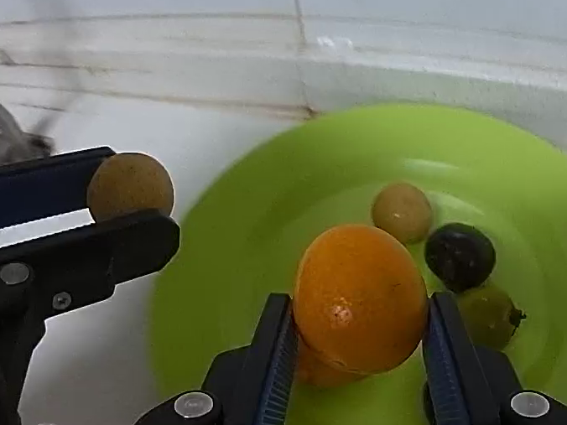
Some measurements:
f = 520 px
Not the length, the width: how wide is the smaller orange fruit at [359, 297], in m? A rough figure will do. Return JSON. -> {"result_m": 0.03}
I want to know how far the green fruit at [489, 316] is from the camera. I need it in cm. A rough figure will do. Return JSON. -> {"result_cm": 19}
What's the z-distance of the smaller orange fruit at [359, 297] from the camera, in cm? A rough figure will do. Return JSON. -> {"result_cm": 11}
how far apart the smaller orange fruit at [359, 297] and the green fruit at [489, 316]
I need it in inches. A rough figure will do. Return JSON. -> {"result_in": 4}
